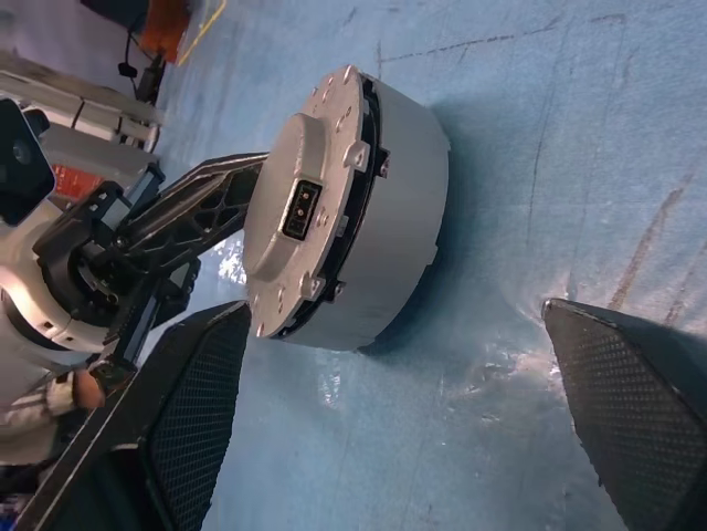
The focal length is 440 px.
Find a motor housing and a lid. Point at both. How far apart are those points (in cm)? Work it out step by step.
Motor housing: pixel (392, 220), depth ≈ 11.6 cm
Lid: pixel (304, 209), depth ≈ 12.3 cm
Difference in the image plane ≈ 2.4 cm
Depth difference = 12.3 − 11.6 = 0.7 cm
Distance = √(difference in the image plane² + depth difference²) = √(2.4² + 0.7²) = 2.5 cm
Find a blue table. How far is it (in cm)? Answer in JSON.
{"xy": [531, 133], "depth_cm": 12.1}
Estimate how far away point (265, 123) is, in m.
0.314
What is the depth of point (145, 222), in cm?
16.6
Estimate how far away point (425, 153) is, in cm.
12.4
